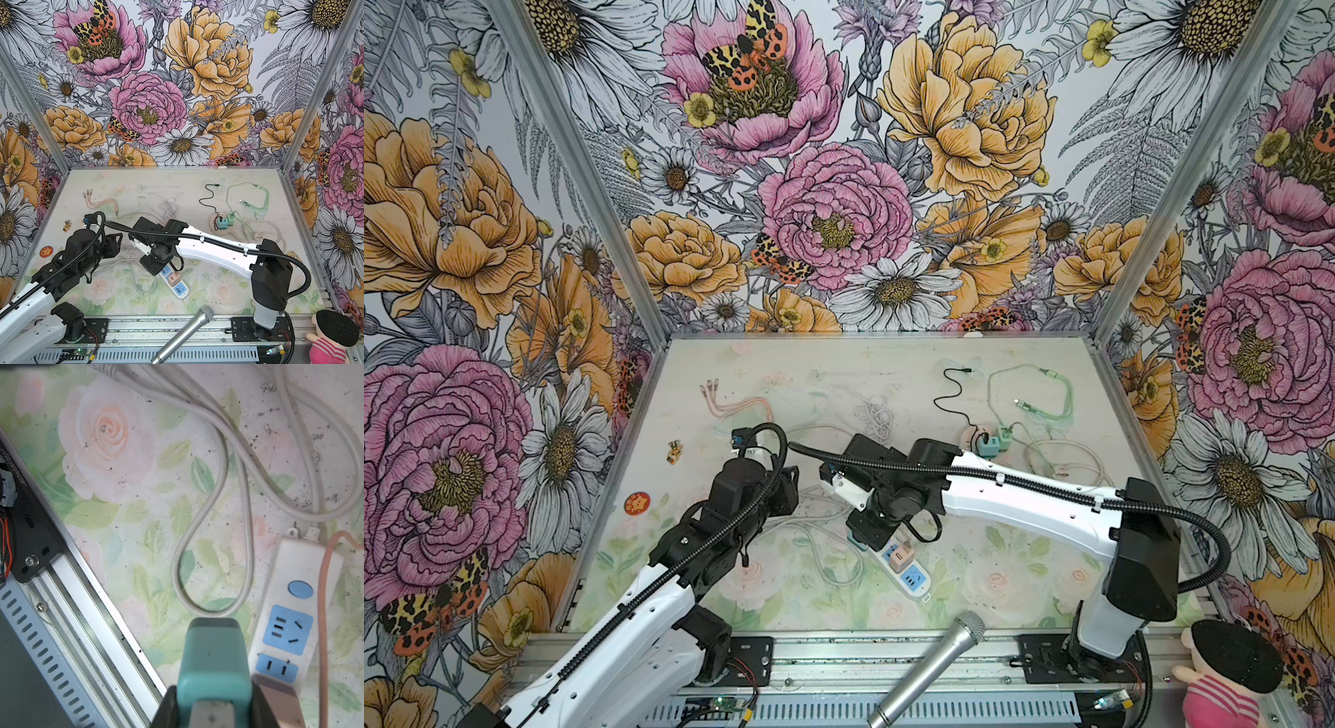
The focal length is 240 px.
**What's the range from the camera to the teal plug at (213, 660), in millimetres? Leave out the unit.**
83

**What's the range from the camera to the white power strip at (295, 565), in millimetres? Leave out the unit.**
178

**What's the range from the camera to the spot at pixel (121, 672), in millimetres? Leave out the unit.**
268

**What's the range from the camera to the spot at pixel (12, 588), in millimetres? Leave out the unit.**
304

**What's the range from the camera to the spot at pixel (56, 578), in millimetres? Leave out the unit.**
289

